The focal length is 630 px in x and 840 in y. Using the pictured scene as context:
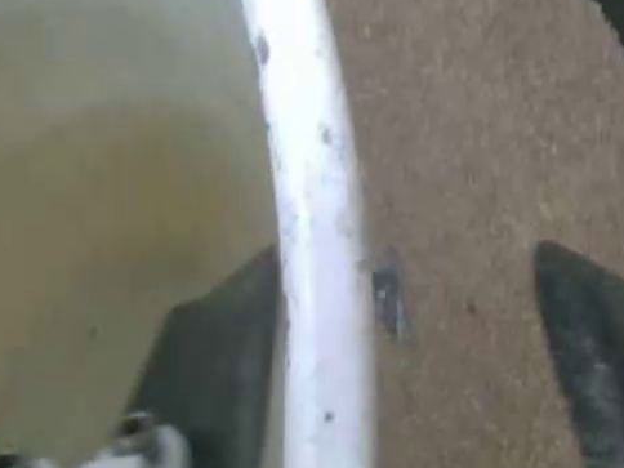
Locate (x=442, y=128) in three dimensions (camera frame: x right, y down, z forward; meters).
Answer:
(0.081, -0.048, 0.383)

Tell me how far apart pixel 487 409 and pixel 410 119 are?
0.139 metres

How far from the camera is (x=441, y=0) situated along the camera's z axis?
399 millimetres

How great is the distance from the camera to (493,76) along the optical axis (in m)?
0.385

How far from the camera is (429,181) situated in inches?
14.86

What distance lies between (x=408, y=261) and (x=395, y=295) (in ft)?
0.058

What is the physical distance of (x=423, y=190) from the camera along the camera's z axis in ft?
1.236

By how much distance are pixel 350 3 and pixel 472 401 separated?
0.662ft

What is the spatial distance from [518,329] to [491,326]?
0.051 feet

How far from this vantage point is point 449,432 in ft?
1.132

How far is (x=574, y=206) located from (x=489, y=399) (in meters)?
0.099

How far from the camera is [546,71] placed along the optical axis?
38.1 centimetres

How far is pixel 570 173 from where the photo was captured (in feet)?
1.196

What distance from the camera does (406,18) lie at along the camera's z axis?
0.399 meters

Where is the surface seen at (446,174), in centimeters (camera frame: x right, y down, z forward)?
(8.2, -2.6, 37.7)

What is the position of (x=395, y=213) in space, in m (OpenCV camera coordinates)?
(0.051, -0.009, 0.376)

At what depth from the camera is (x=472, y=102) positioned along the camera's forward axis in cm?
38.3
